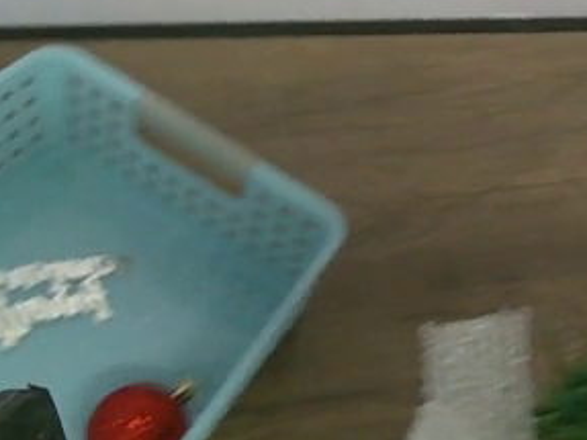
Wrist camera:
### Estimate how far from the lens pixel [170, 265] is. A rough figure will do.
It's roughly 51 centimeters from the lens.

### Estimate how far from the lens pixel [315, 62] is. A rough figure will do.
It's roughly 64 centimeters from the lens.

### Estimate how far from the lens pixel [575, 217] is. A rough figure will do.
It's roughly 59 centimeters from the lens.

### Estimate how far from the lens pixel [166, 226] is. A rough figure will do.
It's roughly 52 centimeters from the lens.

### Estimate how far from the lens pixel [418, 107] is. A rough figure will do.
It's roughly 63 centimeters from the lens.

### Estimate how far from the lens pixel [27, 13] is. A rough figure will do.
It's roughly 62 centimeters from the lens.

